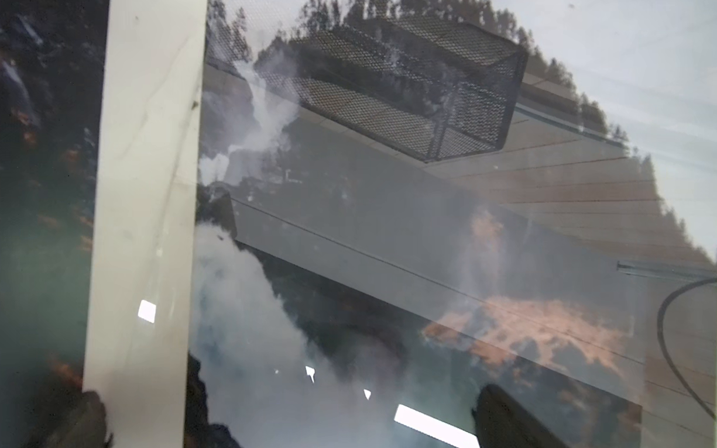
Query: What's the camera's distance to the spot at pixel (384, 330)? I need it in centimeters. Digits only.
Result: 12.1
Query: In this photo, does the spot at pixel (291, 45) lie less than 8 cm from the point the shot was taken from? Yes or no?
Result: No
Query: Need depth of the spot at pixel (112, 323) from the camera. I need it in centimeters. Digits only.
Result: 9.3
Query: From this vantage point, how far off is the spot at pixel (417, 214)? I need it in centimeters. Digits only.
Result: 12.7
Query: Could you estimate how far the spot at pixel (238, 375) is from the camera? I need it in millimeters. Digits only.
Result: 107
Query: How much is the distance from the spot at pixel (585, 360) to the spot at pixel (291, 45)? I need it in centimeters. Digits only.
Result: 13.2
